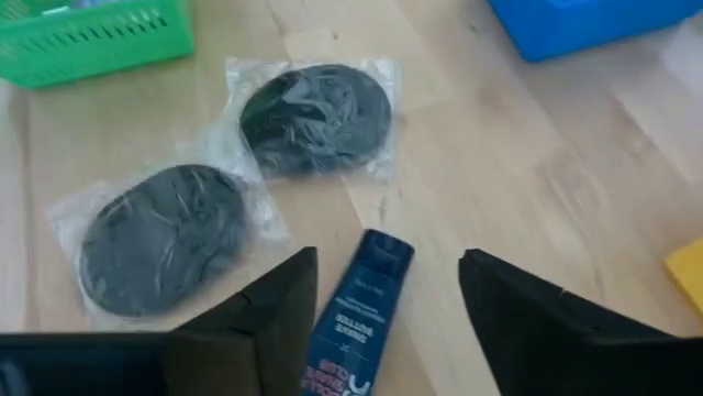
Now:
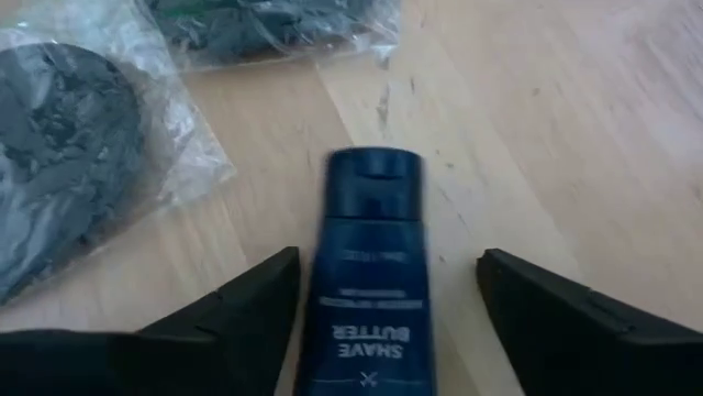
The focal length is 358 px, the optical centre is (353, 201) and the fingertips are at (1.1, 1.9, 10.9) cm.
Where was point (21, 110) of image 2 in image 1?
[181, 202]
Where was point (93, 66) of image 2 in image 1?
[219, 179]
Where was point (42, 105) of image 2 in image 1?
[192, 200]
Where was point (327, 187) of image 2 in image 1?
[360, 245]
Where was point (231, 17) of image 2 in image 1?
[297, 153]
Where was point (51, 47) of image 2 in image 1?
[197, 167]
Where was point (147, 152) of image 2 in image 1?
[247, 229]
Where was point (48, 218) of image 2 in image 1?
[194, 265]
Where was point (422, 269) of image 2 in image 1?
[391, 303]
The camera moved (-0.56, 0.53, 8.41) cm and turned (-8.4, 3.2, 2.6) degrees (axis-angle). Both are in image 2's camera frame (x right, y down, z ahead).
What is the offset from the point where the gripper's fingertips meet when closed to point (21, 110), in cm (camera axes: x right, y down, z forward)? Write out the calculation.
In image 1: (181, 202)
Lens distortion: small
Without the rotation = (181, 202) rotated by (8.4, -3.2, -2.6) degrees = (153, 157)
Disparity in x = 153 - 21 = 132 px
Pixels from centre = 153 - 353 = -200 px
Depth = (focal length × move right - pixels from centre × move ahead) / disparity = (358 × (-0.56) - (-200) × 8.41) / 132 = (-200.48 - (-1682)) / 132 = 1481.52 / 132 = 11.2 cm
Right of the camera = (x - centre x) × depth / focal length = (21 - 353) × 11.2 / 358 = -10.4 cm
Down from the camera = (y - centre y) × depth / focal length = (110 - 201) × 11.2 / 358 = -2.8 cm
Offset = (right, down, depth) - fingertips = (-10.4, -2.8, 11.2) - (1.1, 1.9, 10.9) = (-11.5, -4.7, 0.3) cm
If I closed now, would that point be between the fingertips? no
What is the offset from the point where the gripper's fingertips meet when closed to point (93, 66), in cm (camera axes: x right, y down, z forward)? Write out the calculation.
In image 1: (219, 179)
Lens distortion: small
Without the rotation = (219, 179) rotated by (8.4, -3.2, -2.6) degrees = (191, 131)
Disparity in x = 191 - 93 = 98 px
Pixels from centre = 191 - 353 = -162 px
Depth = (focal length × move right - pixels from centre × move ahead) / disparity = (358 × (-0.56) - (-162) × 8.41) / 98 = (-200.48 - (-1362.42)) / 98 = 1161.94 / 98 = 11.9 cm
Right of the camera = (x - centre x) × depth / focal length = (93 - 353) × 11.9 / 358 = -8.6 cm
Down from the camera = (y - centre y) × depth / focal length = (66 - 201) × 11.9 / 358 = -4.5 cm
Offset = (right, down, depth) - fingertips = (-8.6, -4.5, 11.9) - (1.1, 1.9, 10.9) = (-9.7, -6.4, 1.0) cm
If I closed now, would that point be between the fingertips? no
